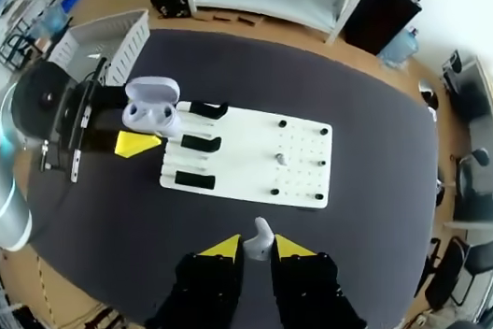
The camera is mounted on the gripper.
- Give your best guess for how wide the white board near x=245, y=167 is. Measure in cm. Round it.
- approx. 16 cm
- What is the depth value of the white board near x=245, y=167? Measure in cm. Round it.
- approx. 33 cm
